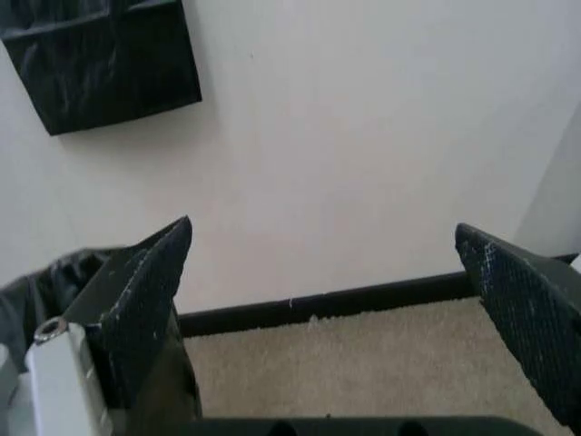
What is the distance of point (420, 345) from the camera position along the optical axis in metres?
0.583

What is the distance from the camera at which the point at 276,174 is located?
1.817 feet

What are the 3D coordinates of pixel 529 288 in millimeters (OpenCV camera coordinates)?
(67, 14, 80)

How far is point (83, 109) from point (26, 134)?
153 mm

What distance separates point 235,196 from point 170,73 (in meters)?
0.201

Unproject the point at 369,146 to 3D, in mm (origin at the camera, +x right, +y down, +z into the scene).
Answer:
(149, -98, 525)

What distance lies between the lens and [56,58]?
46.1 cm

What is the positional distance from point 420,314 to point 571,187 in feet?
1.067

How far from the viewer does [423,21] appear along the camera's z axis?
0.446 meters

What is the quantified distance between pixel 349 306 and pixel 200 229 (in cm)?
35.3

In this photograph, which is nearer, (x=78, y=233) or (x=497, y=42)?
(x=497, y=42)

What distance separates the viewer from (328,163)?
54.0 centimetres

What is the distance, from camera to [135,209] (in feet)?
1.963

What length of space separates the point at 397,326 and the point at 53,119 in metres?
0.724

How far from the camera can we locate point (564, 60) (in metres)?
0.458

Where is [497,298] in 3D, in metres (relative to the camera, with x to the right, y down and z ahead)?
(0.068, 0.019, 0.094)

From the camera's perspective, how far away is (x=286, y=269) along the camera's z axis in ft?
2.097

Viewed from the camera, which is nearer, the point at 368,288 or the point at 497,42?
the point at 497,42

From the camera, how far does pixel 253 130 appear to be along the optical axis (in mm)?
523

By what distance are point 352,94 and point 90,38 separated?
1.365 feet
